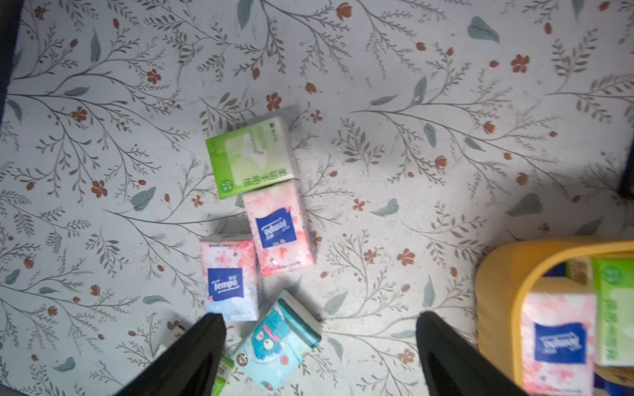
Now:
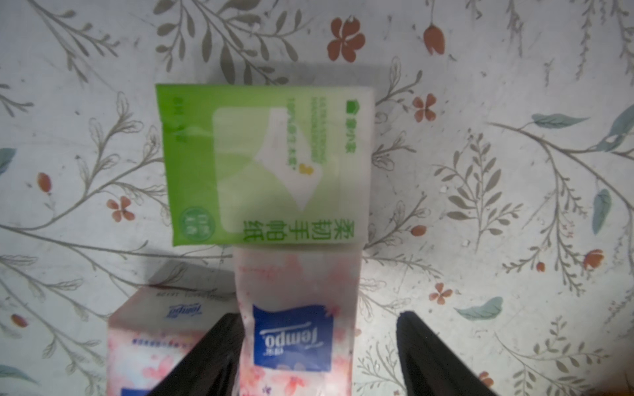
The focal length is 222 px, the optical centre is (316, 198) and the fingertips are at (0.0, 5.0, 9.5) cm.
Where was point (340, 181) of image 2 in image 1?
[275, 153]
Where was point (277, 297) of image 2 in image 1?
[264, 210]
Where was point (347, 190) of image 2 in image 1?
[278, 156]
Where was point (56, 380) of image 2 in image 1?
[178, 299]
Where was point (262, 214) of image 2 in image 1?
[249, 175]
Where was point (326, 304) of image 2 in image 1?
[285, 206]
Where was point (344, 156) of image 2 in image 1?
[274, 143]
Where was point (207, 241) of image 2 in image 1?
[232, 192]
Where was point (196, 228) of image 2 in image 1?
[226, 187]
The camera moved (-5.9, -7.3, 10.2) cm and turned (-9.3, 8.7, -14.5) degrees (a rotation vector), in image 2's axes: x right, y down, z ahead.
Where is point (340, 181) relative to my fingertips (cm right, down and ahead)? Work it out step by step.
Same point in image 1: (275, 153)
Lens distortion: small
With the camera's turn undone = (275, 153) rotated by (9.3, -8.7, 14.5) degrees = (255, 97)
Parallax in x = 255 - 340 = -85 px
Pixels from centre = 255 - 316 = -61 px
Depth = (focal length * move right - pixels from centre * move ahead) / parallax = (222 * (-5.9) - (-61) * 10.2) / (-85) = (-1309.8 - (-622.2)) / (-85) = -687.6 / (-85) = 8.1 cm
Right of the camera = (x - centre x) * depth / focal length = (340 - 316) * 8.1 / 222 = 0.9 cm
Down from the camera = (y - centre y) * depth / focal length = (181 - 198) * 8.1 / 222 = -0.6 cm
Offset = (right, down, depth) - fingertips = (0.9, -0.6, 8.1) - (0.0, 5.0, 9.5) = (0.9, -5.6, -1.4) cm
Between the fingers? no
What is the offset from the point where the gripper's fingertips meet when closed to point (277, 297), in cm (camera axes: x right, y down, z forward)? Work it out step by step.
Same point in image 1: (264, 210)
Lens distortion: small
With the camera's turn undone = (264, 210) rotated by (9.3, -8.7, 14.5) degrees = (230, 155)
Parallax in y = 155 - 297 = -142 px
Pixels from centre = 155 - 198 = -43 px
Depth = (focal length * move down - pixels from centre * move ahead) / parallax = (222 * (-7.3) - (-43) * 10.2) / (-142) = (-1620.6 - (-438.6)) / (-142) = -1182 / (-142) = 8.3 cm
Right of the camera: about -1.5 cm
Down from the camera: about 3.5 cm
Offset = (right, down, depth) - fingertips = (-1.5, 3.5, 8.3) - (0.0, 5.0, 9.5) = (-1.5, -1.5, -1.2) cm
Between the fingers? no
